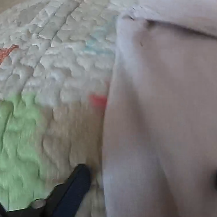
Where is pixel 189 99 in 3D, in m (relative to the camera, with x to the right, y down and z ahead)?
(0.068, -0.008, 0.139)

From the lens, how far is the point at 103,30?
0.675 ft

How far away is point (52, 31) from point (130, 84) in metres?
0.136

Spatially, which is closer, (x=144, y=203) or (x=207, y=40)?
(x=144, y=203)

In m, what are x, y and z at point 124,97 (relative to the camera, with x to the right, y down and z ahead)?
(0.013, -0.009, 0.145)

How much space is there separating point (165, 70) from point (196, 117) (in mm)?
55

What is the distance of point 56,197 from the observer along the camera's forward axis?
0.079m

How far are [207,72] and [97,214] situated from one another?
0.161 meters

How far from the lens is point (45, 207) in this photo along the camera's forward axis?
0.237ft

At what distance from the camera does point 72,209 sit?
8.4cm

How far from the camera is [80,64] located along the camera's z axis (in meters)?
0.175

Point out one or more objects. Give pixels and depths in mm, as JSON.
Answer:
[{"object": "quilted bedspread", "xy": [39, 39], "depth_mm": 201}, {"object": "pale lilac knitted garment", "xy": [199, 97], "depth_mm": 140}]

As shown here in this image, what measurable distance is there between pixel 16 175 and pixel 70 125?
0.060 m

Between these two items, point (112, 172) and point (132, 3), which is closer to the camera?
point (112, 172)

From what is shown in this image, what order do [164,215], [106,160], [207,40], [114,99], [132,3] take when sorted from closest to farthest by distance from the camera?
[164,215] → [106,160] → [114,99] → [207,40] → [132,3]

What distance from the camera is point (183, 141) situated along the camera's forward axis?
0.389 ft

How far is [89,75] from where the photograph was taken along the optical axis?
6.49 inches

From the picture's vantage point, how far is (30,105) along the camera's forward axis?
0.150 meters
